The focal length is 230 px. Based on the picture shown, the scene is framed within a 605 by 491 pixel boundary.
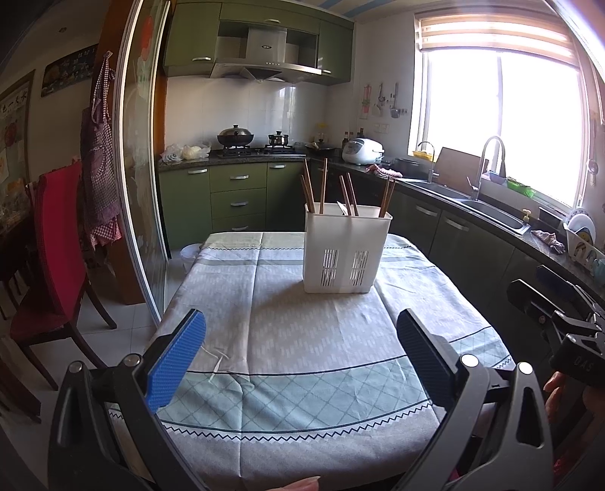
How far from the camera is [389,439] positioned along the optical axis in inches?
7.22

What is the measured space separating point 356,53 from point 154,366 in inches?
103.27

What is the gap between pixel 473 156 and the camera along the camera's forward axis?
3.664 ft

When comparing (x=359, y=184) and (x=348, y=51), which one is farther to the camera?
(x=348, y=51)

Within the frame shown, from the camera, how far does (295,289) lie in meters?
0.435

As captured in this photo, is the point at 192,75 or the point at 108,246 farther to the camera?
the point at 192,75

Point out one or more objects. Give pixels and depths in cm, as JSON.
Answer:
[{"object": "cloth-covered worktop", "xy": [302, 340], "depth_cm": 32.7}]

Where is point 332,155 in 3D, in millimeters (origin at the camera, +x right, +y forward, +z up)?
(290, 2012, 847)

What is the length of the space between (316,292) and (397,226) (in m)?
0.946

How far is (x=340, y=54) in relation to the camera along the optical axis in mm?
1667

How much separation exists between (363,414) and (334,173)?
160.9cm

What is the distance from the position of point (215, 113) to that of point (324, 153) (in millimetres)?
1121

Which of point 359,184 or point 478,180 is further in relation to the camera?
point 359,184

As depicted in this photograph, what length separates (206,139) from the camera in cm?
190.5

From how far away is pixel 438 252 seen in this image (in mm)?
978

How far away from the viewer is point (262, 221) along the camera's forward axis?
6.565 ft

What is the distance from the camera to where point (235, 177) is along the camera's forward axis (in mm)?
1704

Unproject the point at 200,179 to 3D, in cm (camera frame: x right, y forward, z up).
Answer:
(-75.5, 158.5, 51.4)
